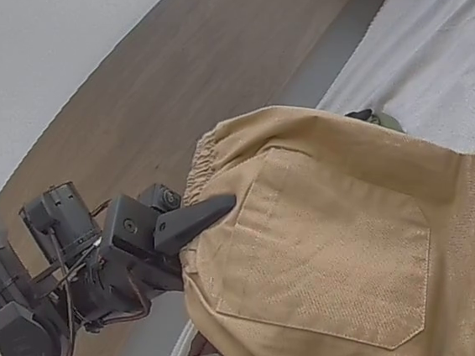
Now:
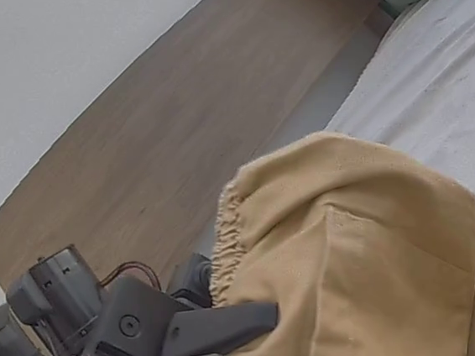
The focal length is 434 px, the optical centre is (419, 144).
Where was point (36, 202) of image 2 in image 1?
[50, 164]
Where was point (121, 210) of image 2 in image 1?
[135, 167]
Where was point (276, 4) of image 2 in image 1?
out of view
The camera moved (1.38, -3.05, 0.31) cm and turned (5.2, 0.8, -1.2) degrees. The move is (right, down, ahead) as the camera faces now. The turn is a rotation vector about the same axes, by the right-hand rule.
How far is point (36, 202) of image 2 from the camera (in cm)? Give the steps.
Match in image 1: (50, 164)
Lens distortion: too large to triangulate
Depth by eye ≈ 73.0 cm
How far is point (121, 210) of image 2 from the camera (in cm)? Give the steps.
Match in image 1: (135, 167)
Lens distortion: too large to triangulate
Depth by eye ≈ 83.0 cm
